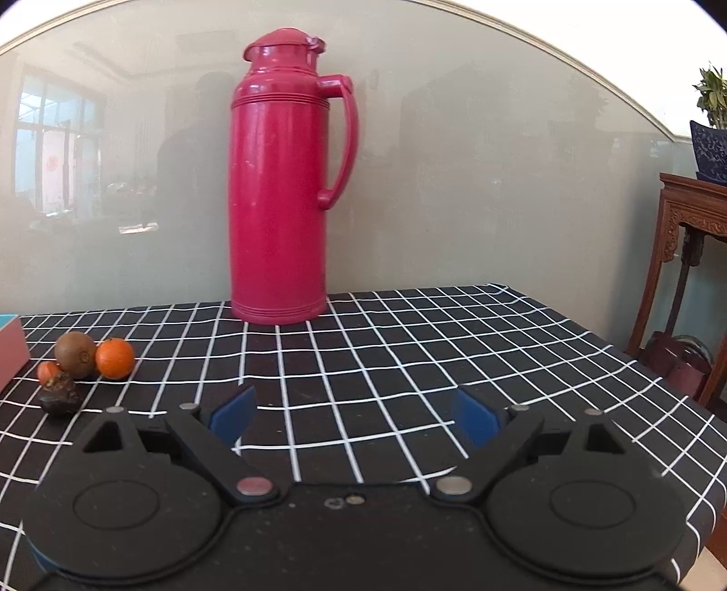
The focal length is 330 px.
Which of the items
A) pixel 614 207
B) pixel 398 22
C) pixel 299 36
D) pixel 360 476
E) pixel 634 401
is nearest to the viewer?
pixel 360 476

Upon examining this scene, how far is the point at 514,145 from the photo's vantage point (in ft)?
1.793

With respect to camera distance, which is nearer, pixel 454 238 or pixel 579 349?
pixel 579 349

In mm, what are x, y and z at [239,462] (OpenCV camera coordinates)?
(-24, 32, 63)

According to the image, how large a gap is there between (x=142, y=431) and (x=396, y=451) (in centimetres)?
18.5

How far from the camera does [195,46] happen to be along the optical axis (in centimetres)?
35.6

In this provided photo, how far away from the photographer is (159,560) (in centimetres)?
3.3

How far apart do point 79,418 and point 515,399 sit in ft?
1.269

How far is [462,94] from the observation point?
1.608 ft

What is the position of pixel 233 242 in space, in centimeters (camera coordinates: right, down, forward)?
(-15.5, -8.4, 40.4)

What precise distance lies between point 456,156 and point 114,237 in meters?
0.587

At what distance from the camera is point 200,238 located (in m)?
0.471

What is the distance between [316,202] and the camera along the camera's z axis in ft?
1.286

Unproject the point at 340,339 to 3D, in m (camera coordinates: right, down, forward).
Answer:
(-0.017, 0.035, 0.383)

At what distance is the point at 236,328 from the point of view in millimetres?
398

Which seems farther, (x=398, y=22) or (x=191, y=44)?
(x=398, y=22)

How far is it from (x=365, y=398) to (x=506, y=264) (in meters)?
0.484

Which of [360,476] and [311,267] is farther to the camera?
[311,267]

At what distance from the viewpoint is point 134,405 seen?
0.238 metres

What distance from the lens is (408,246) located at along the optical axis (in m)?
0.563

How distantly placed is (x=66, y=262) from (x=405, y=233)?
0.590m

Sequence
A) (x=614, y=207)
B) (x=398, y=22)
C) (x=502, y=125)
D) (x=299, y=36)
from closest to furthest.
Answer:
1. (x=299, y=36)
2. (x=398, y=22)
3. (x=502, y=125)
4. (x=614, y=207)

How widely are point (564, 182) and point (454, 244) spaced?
0.325 metres
